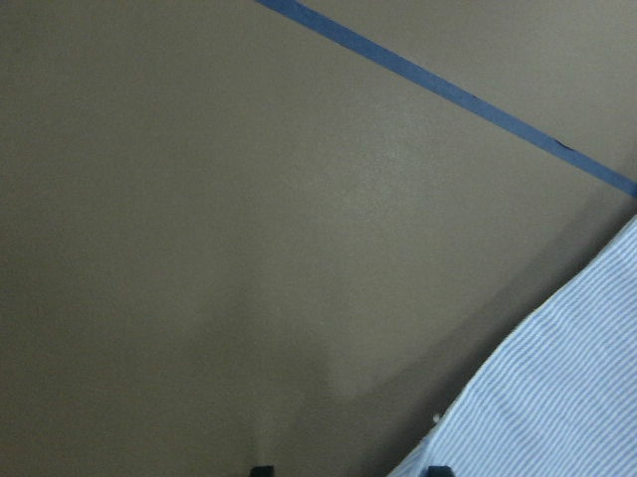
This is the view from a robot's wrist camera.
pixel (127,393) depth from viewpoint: 140 millimeters
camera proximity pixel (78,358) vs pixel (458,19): pixel (78,358)
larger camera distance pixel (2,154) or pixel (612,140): pixel (612,140)
